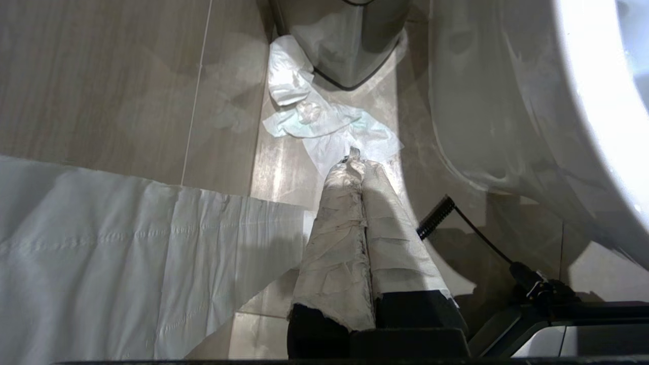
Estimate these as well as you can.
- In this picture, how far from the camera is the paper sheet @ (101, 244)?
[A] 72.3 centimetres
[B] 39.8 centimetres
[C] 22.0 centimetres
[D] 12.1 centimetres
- D
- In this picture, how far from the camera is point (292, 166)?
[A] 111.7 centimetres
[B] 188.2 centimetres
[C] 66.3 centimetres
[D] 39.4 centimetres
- C
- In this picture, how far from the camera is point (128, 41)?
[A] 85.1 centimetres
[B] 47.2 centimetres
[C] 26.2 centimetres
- C
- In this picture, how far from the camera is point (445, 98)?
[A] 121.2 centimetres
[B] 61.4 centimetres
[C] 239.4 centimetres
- B
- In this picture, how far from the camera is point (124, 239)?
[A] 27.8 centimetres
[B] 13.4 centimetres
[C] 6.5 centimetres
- B
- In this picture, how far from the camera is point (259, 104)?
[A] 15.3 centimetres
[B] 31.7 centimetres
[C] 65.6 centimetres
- C
